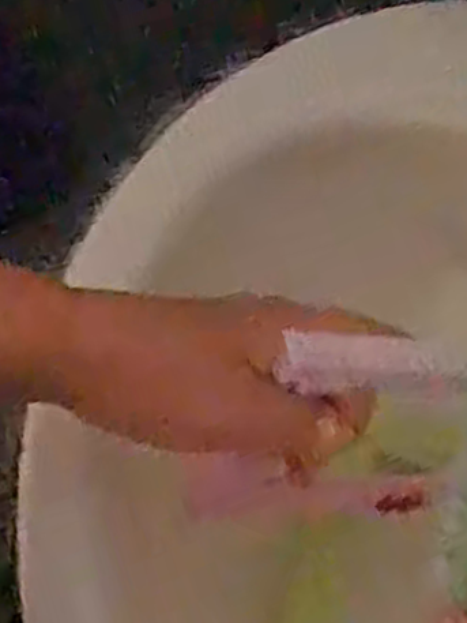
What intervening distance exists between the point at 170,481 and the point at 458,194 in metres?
0.197

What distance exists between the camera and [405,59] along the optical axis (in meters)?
0.518

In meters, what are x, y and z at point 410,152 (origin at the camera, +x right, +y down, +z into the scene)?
(0.091, -0.082, 0.510)

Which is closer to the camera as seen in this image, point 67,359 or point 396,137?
point 67,359

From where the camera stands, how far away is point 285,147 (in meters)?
0.513

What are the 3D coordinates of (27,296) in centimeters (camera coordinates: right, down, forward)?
(-7.2, -0.6, 37.2)

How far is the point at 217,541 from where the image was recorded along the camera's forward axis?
48.5 centimetres

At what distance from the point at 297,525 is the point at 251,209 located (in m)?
0.154

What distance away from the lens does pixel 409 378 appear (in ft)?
1.303

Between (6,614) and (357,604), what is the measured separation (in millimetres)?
153

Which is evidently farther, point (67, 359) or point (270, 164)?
point (270, 164)

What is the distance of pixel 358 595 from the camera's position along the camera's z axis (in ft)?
1.568

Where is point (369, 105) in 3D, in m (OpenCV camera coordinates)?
(0.070, -0.106, 0.511)

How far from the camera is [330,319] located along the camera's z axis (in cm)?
38.4

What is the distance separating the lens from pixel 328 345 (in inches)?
15.12

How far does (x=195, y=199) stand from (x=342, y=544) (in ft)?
0.594

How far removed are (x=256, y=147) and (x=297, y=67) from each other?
0.048m

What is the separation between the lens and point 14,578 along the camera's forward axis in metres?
0.469

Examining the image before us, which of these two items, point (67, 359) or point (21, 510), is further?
point (21, 510)

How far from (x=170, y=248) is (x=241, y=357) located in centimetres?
14.4

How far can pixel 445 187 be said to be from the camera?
1.657ft
